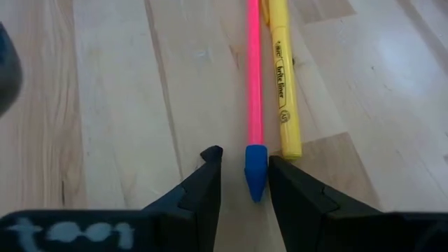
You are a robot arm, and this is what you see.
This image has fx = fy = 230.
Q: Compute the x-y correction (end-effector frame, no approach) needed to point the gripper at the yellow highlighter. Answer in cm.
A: right 2.0 cm / up 4.0 cm
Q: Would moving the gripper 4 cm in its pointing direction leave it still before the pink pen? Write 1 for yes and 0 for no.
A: 0
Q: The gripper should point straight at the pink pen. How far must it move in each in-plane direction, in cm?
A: right 0.5 cm / up 3.9 cm
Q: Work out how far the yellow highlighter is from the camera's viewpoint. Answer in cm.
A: 12.1 cm
